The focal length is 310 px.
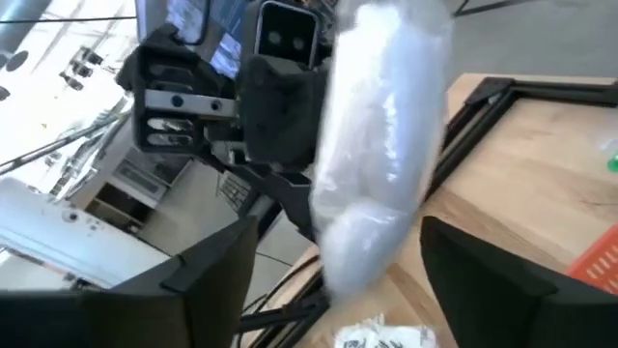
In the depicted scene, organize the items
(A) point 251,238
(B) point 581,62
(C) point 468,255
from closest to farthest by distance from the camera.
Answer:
(C) point 468,255 < (A) point 251,238 < (B) point 581,62

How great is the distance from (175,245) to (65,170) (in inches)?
64.25

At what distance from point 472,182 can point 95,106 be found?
14.927 feet

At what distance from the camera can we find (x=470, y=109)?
550mm

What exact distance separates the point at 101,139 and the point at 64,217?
3.827ft

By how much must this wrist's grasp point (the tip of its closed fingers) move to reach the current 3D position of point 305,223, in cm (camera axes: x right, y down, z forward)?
(-1.6, 5.5, 36.3)

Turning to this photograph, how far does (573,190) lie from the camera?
0.36 m

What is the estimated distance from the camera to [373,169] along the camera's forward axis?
82 mm

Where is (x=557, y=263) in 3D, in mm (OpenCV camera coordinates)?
(266, 95, 331)

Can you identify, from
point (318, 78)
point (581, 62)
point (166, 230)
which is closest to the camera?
point (318, 78)

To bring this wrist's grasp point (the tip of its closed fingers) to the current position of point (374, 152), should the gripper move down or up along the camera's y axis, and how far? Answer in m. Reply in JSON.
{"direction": "up", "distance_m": 0.024}

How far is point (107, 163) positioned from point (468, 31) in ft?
14.48

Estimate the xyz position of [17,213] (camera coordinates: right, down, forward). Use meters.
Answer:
(-2.884, 0.381, 3.071)

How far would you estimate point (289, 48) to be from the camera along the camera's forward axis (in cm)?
21.3

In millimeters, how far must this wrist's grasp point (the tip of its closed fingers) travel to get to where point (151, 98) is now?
117

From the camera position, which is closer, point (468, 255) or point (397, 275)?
point (468, 255)

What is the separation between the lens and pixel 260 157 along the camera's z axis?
0.17 m

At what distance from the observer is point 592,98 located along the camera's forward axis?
0.40m

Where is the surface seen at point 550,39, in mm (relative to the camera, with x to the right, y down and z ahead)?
(1334, -746, 1707)

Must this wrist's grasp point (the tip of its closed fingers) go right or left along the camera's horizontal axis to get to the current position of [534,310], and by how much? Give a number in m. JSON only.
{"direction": "right", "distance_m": 0.032}

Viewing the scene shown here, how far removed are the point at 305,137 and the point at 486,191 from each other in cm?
39.6

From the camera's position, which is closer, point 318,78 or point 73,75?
point 318,78

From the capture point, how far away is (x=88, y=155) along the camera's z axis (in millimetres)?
3931

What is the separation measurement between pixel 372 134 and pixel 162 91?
135 millimetres

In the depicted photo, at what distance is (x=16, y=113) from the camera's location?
3282 millimetres

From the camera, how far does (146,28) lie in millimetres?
998

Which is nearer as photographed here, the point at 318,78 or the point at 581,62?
the point at 318,78
